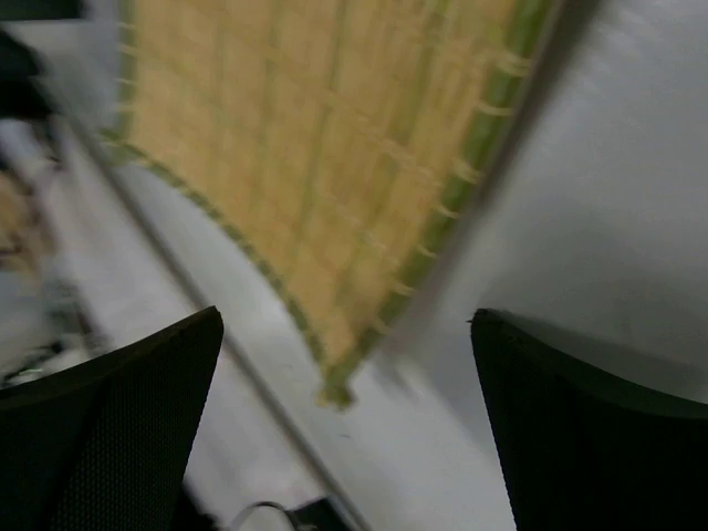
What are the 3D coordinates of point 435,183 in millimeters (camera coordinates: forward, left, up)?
(130, -21, 24)

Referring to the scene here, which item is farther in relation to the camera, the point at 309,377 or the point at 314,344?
the point at 309,377

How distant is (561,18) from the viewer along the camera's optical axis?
9.6cm

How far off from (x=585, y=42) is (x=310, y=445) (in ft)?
0.925

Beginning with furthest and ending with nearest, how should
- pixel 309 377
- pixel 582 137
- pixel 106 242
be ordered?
pixel 106 242 > pixel 309 377 > pixel 582 137

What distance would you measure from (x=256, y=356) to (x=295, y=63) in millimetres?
210

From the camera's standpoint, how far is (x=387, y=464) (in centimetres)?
23.2

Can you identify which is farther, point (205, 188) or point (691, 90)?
point (205, 188)

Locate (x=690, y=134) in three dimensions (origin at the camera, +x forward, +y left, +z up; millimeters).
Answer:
(88, -67, 26)

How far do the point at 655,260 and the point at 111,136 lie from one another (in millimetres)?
278

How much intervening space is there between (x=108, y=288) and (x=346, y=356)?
509mm

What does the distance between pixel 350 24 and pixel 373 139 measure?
0.035 meters

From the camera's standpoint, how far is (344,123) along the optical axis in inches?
5.91

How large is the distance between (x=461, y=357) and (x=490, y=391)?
29 mm

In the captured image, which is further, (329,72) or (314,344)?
(314,344)

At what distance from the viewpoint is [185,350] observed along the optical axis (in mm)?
119

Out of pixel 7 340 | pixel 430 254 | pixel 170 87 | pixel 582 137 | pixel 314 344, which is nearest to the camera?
pixel 582 137

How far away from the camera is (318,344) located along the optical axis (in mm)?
195

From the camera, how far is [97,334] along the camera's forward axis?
809 millimetres

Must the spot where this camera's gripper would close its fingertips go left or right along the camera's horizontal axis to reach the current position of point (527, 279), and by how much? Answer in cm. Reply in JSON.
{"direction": "right", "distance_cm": 5.4}

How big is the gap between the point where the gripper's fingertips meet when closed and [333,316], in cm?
3.9

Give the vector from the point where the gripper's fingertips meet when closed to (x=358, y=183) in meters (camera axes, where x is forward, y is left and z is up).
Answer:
(0.006, -0.004, 0.047)

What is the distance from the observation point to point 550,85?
4.06 inches

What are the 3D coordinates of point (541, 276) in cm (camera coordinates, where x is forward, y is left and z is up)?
(12.5, -5.1, -0.4)

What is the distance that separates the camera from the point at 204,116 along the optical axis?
215mm

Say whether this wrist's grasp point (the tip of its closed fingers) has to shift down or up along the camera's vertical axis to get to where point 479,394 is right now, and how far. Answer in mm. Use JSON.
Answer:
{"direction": "down", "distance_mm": 30}

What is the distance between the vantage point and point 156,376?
0.103m
